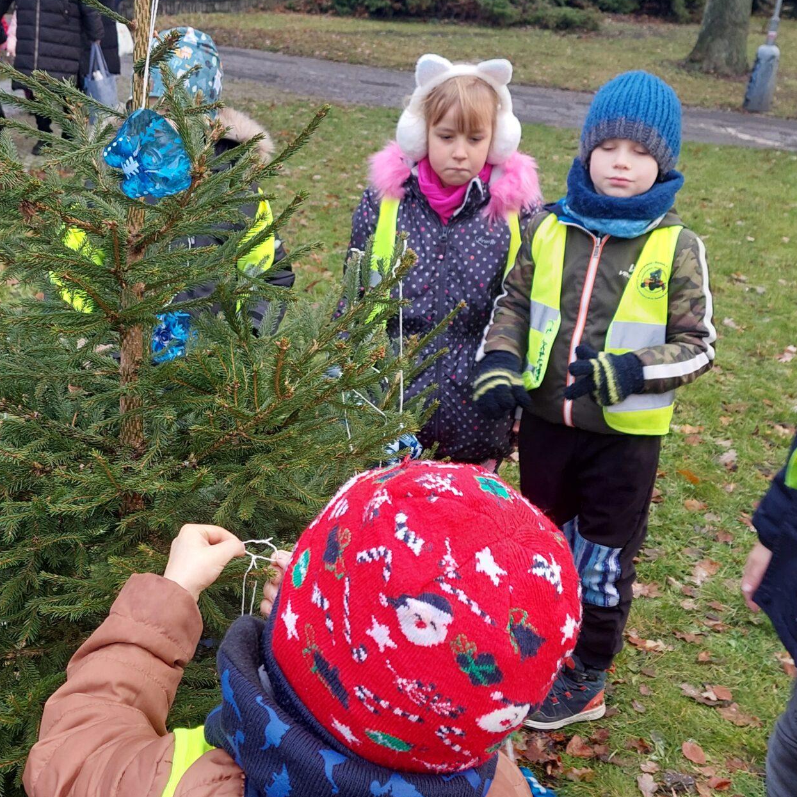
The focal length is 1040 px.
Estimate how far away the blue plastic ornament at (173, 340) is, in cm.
203.1
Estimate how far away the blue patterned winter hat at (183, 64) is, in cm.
259.0
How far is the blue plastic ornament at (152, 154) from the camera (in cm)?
156.3
